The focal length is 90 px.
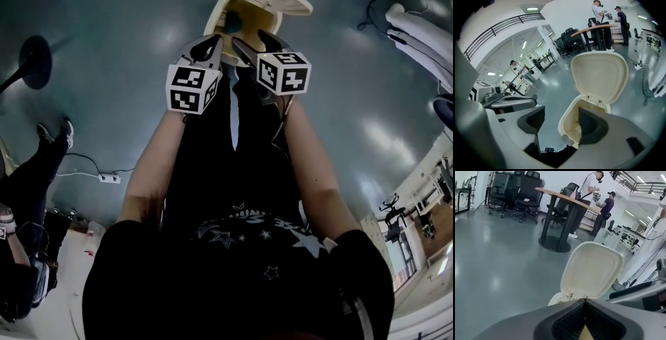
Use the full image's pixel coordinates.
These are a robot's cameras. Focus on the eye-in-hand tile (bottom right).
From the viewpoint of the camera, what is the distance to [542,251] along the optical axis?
127.1 centimetres

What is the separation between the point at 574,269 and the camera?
0.934ft

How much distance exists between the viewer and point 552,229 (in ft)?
6.896

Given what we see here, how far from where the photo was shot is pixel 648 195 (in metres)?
2.340

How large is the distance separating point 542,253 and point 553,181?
2.414 metres

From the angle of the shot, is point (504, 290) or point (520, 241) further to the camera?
point (520, 241)

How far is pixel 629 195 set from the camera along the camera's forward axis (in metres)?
3.468

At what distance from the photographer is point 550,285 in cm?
85.3

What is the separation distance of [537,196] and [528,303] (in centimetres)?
225.9

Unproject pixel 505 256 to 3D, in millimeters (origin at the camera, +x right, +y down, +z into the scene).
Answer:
(-623, 9, 1003)

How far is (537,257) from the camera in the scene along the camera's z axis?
44.89 inches

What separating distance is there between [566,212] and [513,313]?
6.878 ft

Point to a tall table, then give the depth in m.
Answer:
(562, 211), 1.991 m

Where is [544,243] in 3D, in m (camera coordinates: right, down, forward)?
(-0.250, -0.182, 1.442)

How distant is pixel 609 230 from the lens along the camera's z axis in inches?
209.46

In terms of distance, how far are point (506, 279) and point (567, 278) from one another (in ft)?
2.335

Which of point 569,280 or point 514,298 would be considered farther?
point 514,298

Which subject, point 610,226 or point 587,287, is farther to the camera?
point 610,226
